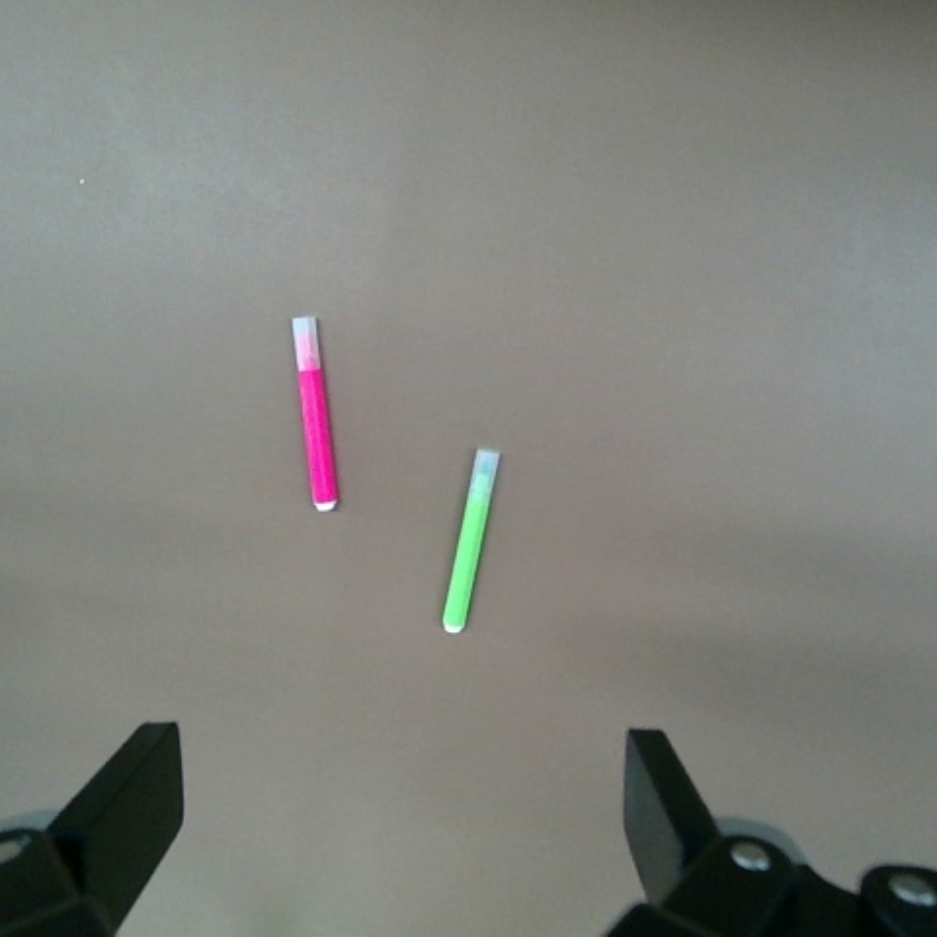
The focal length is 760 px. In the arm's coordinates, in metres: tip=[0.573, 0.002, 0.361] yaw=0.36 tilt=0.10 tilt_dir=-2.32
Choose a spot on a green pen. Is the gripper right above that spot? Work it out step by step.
Green pen: at (471, 543)
Spot straight below the gripper: (486, 475)
Error right in the picture ≈ -0.010 m
Error up in the picture ≈ -0.047 m
Picture right, in the arm's axes = (cos(yaw), sin(yaw)) = (cos(0.36), sin(0.36)) = (0.936, 0.352)
Picture up, in the arm's axes = (-sin(yaw), cos(yaw)) = (-0.352, 0.936)
Move = error right * picture right + error up * picture up = -0.010 * (0.936, 0.352) + (-0.047) * (-0.352, 0.936) = (0.007, -0.048) m
Goal = tip + move = (0.573, 0.002) + (0.007, -0.048) = (0.580, -0.046) m
Distance to move = sqrt(0.007^2 + (-0.048)^2) = 0.049 m
Lined up (within 0.02 m)? 0.049 >= 0.02, so no
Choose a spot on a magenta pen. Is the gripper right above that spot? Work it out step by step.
Magenta pen: at (317, 416)
Spot straight below the gripper: (486, 475)
Error right in the picture ≈ -0.115 m
Error up in the picture ≈ 0.042 m
Picture right, in the arm's axes = (cos(yaw), sin(yaw)) = (cos(0.36), sin(0.36)) = (0.936, 0.352)
Picture up, in the arm's axes = (-sin(yaw), cos(yaw)) = (-0.352, 0.936)
Move = error right * picture right + error up * picture up = -0.115 * (0.936, 0.352) + 0.042 * (-0.352, 0.936) = (-0.122, -0.001) m
Goal = tip + move = (0.573, 0.002) + (-0.122, -0.001) = (0.451, 0.001) m
Distance to move = sqrt((-0.122)^2 + (-0.001)^2) = 0.122 m
Lined up (within 0.02 m)? 0.122 >= 0.02, so no
